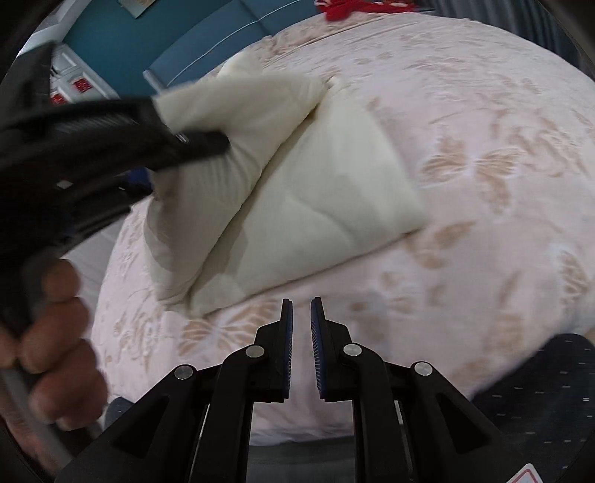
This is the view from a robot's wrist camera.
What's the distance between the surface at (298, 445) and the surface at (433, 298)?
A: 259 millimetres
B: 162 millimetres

B

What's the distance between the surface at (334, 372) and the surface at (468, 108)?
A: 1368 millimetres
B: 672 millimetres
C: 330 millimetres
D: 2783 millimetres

C

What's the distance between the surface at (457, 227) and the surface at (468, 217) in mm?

15 millimetres

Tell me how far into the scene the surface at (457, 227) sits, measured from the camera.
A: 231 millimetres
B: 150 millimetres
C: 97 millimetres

B

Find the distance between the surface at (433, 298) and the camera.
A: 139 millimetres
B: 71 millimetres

A

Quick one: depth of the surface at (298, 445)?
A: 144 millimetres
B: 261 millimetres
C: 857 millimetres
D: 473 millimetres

A

